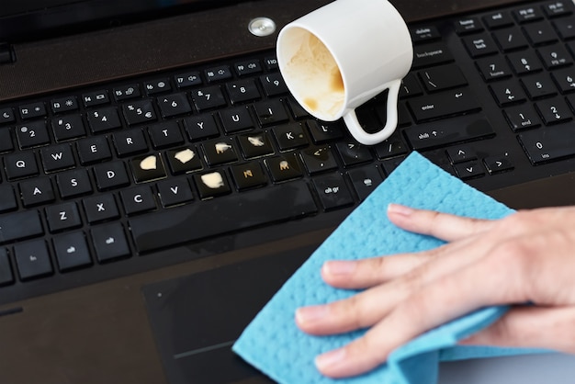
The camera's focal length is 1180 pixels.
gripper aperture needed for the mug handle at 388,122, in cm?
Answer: It's about 2.4 cm across.
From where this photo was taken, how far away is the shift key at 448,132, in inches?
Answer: Roughly 23.7 in from the viewpoint.
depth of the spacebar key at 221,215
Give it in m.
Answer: It's roughly 0.564 m from the lens.
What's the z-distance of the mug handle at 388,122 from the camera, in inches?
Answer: I'd estimate 23.4 in.
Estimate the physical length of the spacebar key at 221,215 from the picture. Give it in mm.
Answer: Estimated 87 mm.
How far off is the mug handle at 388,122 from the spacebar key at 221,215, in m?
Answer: ~0.099 m
